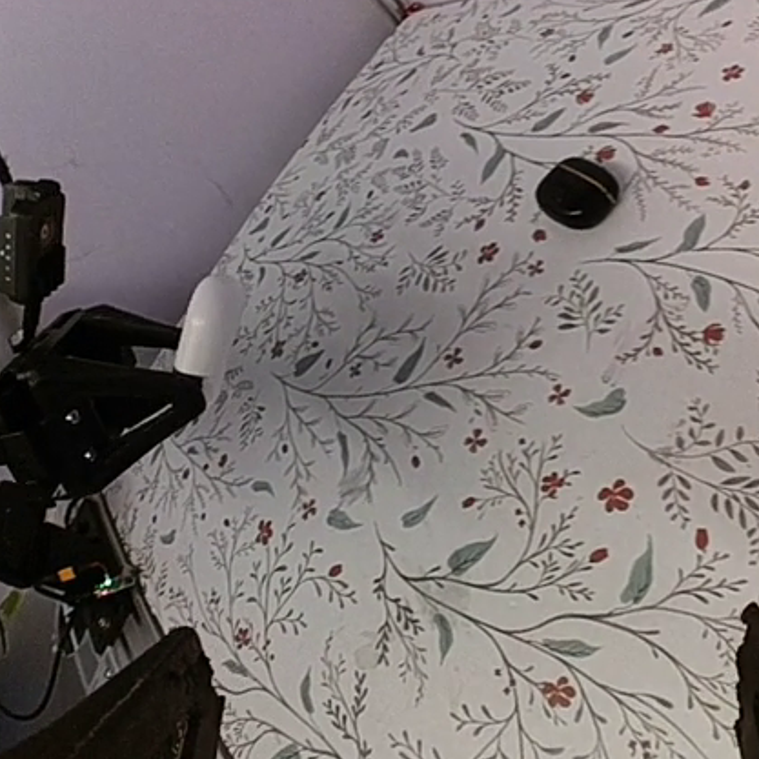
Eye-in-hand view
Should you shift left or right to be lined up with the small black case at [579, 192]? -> Relative to the gripper, the small black case is on the right.
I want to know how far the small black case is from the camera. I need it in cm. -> In this image, the depth of the small black case is roughly 36.3 cm.
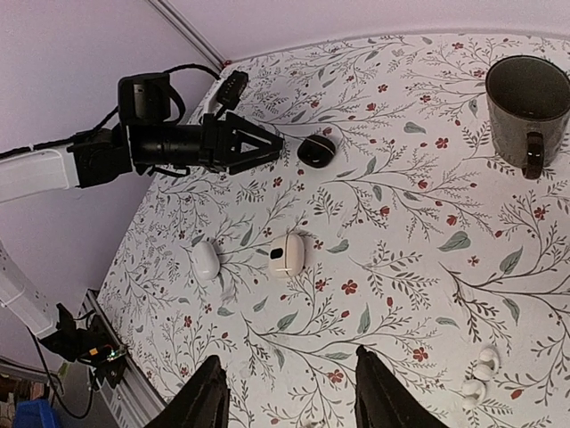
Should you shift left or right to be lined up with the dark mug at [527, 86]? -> Relative to the gripper, the dark mug is on the right.
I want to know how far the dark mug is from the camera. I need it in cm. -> In this image, the depth of the dark mug is roughly 22.4 cm.
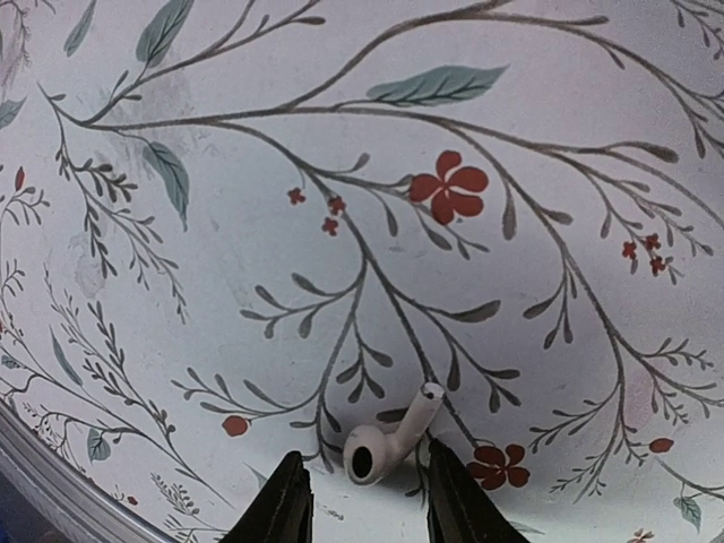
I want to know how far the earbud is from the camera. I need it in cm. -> In this image, the depth of the earbud is roughly 9.0 cm.
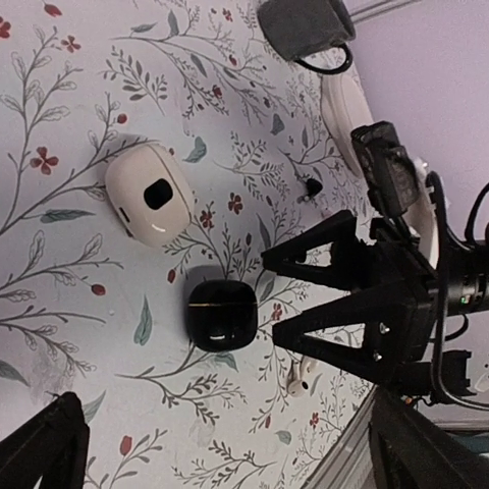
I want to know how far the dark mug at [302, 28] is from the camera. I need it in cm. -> In this image, the depth of the dark mug at [302, 28] is roughly 32.3 cm.
